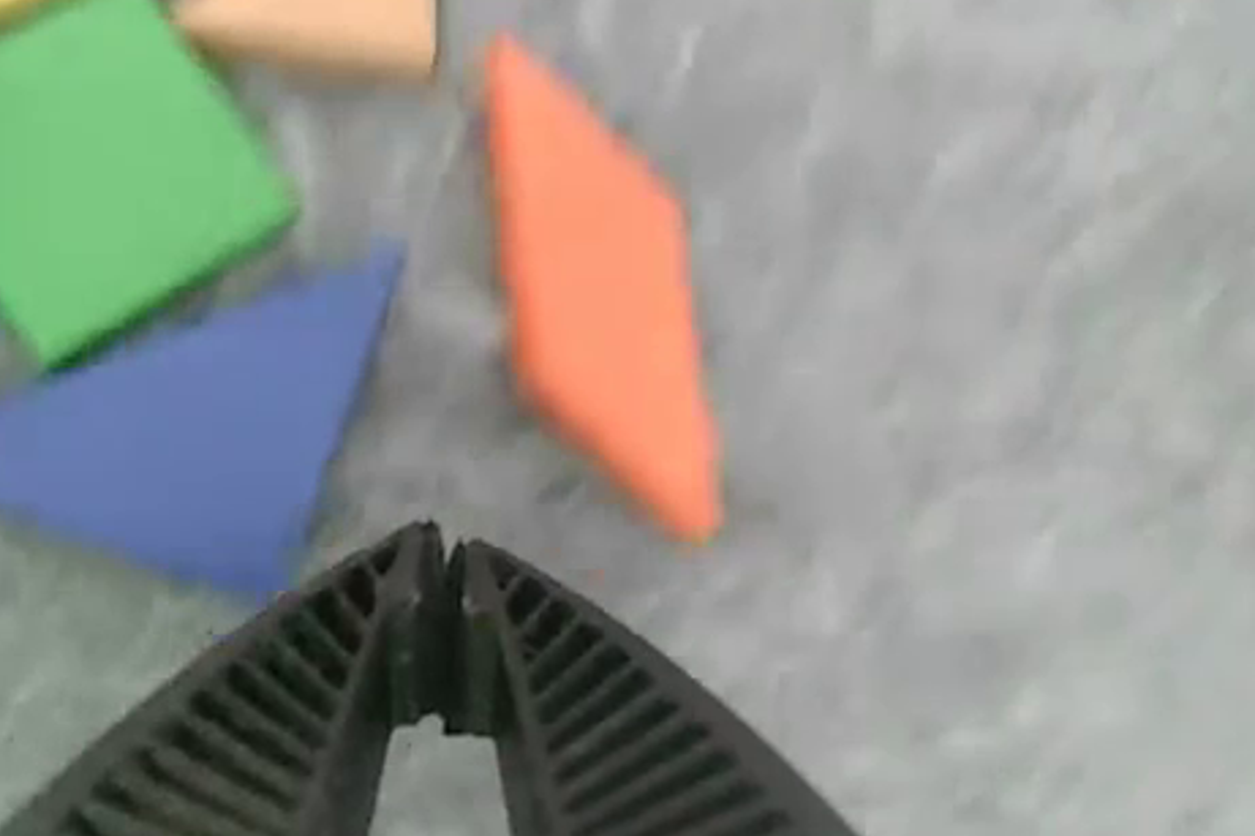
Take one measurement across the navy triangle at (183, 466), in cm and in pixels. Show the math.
Physical span ≈ 3.1 cm
Edges: (132, 345), (237, 590)
Span in the image = sqrt((237 - 132)^2 + (590 - 345)^2) = 267 px
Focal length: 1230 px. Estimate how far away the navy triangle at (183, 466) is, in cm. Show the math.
Depth = focal length * physical span / span in the image = 1230 * 3.1 / 267 = 14.3 cm
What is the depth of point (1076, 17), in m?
0.232
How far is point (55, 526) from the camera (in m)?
0.138
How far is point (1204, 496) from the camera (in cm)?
22.6
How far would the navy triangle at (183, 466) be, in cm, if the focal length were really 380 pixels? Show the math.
Depth = focal length * physical span / span in the image = 380 * 3.1 / 267 = 4.4 cm
